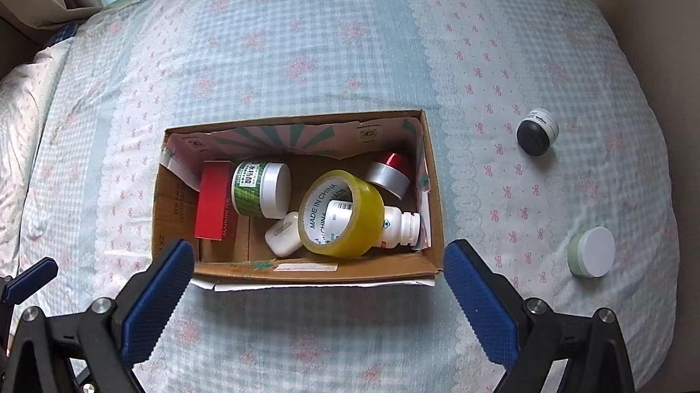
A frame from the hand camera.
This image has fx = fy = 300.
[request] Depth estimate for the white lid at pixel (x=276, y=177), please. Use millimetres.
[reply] 335 millimetres
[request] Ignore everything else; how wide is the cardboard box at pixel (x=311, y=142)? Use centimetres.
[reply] 17.5 centimetres
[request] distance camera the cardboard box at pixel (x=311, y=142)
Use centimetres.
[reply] 36.0 centimetres
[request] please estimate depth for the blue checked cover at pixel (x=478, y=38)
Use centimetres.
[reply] 40.5 centimetres
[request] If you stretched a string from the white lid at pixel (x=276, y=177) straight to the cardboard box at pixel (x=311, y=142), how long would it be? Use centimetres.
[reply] 6.2 centimetres
